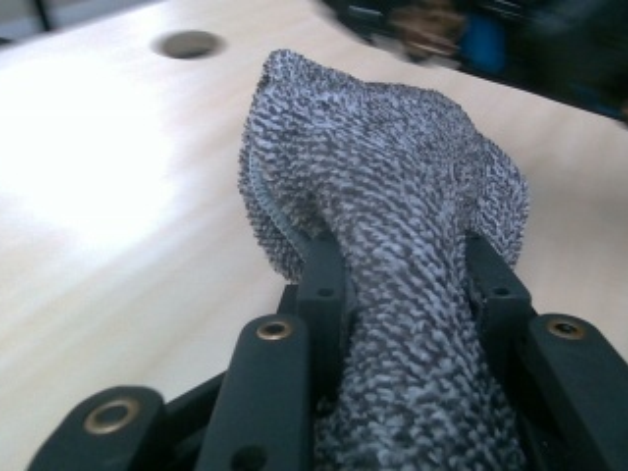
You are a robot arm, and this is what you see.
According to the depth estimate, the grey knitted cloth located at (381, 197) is 7.8 centimeters from the camera.
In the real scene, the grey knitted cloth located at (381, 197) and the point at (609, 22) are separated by 9.2 centimeters, point to point.
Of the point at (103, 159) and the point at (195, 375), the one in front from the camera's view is the point at (195, 375).
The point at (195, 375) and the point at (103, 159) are 14.5 centimeters apart.
